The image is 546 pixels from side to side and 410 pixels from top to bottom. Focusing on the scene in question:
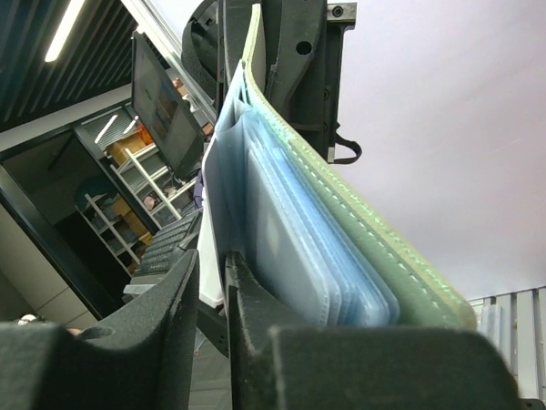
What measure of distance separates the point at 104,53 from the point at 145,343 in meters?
4.67

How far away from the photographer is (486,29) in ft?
1.69

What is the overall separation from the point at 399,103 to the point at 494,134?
132 millimetres

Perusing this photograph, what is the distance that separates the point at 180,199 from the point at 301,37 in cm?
455.3

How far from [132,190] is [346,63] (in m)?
4.25

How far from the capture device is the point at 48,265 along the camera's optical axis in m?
3.80

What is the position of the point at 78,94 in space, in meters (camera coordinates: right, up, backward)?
(-2.239, 1.279, -4.295)

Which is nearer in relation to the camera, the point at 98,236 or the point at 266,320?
the point at 266,320

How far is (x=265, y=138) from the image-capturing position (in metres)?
0.11

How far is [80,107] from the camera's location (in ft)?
14.55

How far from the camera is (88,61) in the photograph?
3922 millimetres

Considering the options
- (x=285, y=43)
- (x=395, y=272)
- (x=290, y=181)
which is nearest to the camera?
(x=395, y=272)

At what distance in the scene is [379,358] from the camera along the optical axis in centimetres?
3.3

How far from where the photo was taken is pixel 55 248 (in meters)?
3.81

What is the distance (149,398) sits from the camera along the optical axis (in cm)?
5.8

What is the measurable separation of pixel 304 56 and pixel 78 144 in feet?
16.05

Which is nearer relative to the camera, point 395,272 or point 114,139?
point 395,272

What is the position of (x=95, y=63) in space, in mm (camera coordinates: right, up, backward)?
(-1921, 1533, -4044)

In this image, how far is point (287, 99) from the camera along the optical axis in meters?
0.18

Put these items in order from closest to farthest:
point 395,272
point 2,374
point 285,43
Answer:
1. point 2,374
2. point 395,272
3. point 285,43

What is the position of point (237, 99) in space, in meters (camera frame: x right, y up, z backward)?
(-0.012, 0.033, -0.124)

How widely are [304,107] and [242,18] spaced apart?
56mm
